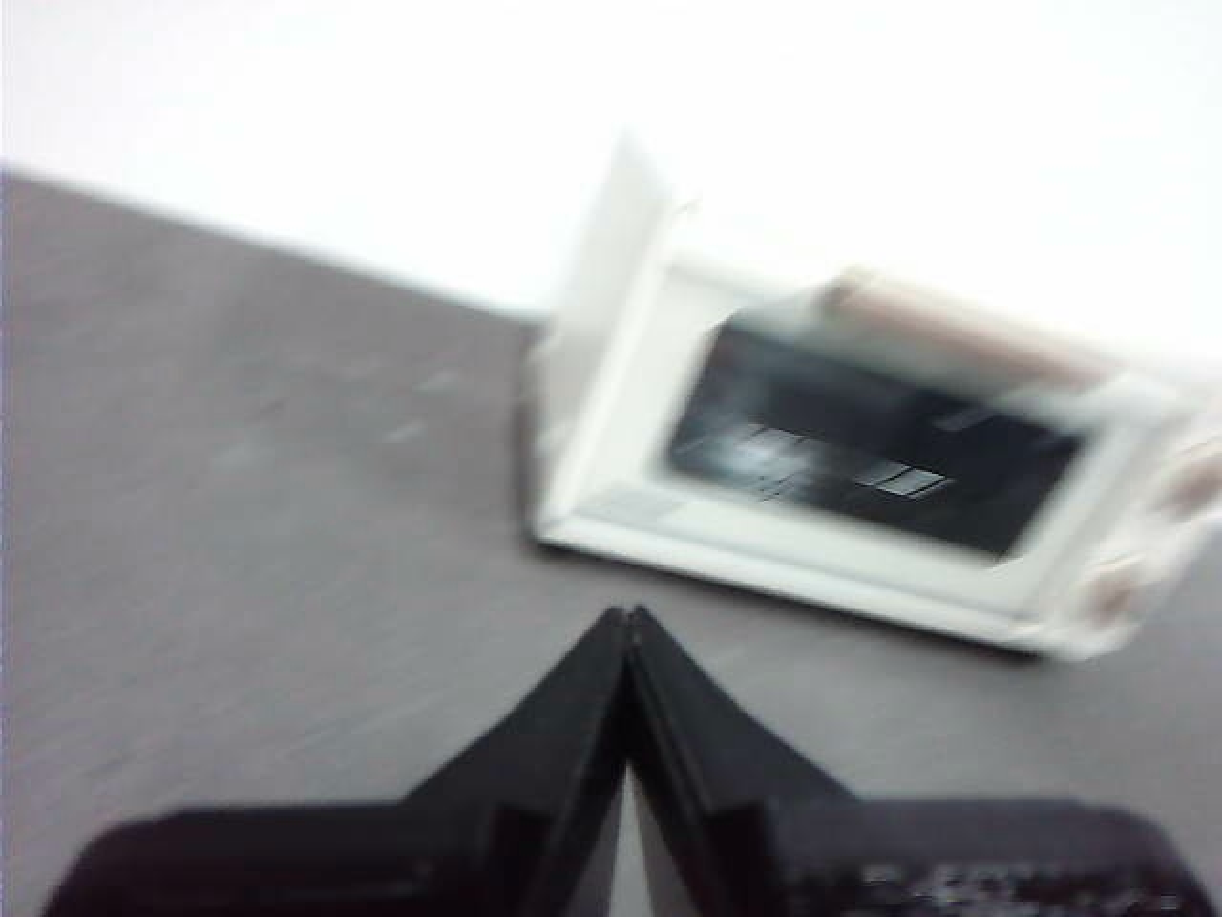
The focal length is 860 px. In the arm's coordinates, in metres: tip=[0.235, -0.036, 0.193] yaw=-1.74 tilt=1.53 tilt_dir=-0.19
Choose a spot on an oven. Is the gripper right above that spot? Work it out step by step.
Oven: at (860, 449)
Spot straight below the gripper: below the image
Offset right in the image ~ 0.144 m
Offset up in the image ~ 0.303 m
Image right, in the arm's axes = (cos(yaw), sin(yaw)) = (cos(-1.74), sin(-1.74)) = (-0.168, -0.986)
Image up, in the arm's axes = (-sin(yaw), cos(yaw)) = (0.986, -0.168)
Move = offset right * image right + offset up * image up = 0.144 * (-0.168, -0.986) + 0.303 * (0.986, -0.168) = (0.275, -0.193) m
New position = tip + move = (0.235, -0.036) + (0.275, -0.193) = (0.510, -0.229) m
Distance to move = sqrt(0.275**2 + (-0.193)**2) = 0.336 m
Lined up (within 0.02 m)? 0.336 >= 0.02, so no
